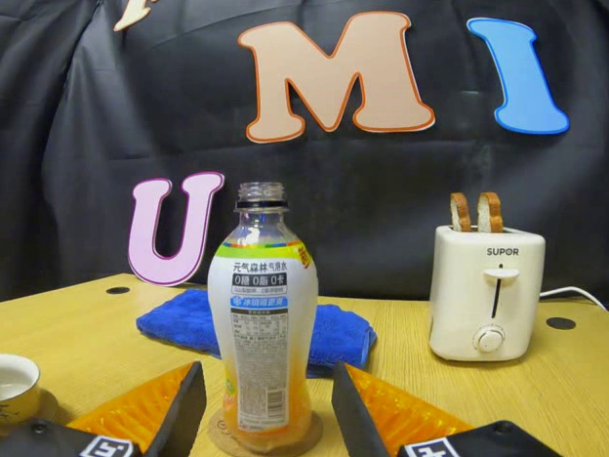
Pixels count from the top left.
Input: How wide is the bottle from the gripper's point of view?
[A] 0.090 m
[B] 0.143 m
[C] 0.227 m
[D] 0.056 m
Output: D
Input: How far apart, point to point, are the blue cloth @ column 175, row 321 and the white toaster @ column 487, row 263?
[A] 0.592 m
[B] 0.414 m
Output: B
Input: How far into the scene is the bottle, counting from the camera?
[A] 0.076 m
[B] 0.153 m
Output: B
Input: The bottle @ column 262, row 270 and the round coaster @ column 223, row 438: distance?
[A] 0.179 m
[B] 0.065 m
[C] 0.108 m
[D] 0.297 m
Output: A
